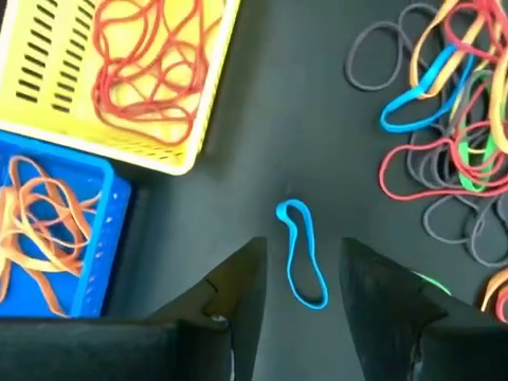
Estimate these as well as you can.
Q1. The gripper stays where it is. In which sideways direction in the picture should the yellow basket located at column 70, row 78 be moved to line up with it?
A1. right

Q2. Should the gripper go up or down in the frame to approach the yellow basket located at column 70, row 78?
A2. up

